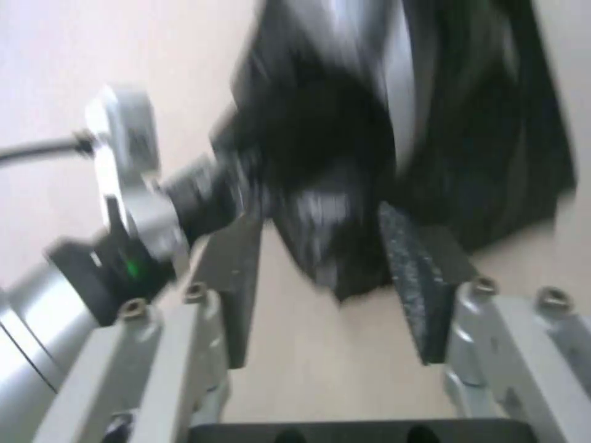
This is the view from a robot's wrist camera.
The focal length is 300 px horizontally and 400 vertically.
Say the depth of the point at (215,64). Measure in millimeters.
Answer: 408
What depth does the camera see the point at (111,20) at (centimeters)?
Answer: 41.6
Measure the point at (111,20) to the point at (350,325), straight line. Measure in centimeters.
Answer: 50.2
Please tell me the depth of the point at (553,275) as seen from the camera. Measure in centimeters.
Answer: 36.2
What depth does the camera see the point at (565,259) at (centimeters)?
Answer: 35.4
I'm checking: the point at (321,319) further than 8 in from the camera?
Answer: yes
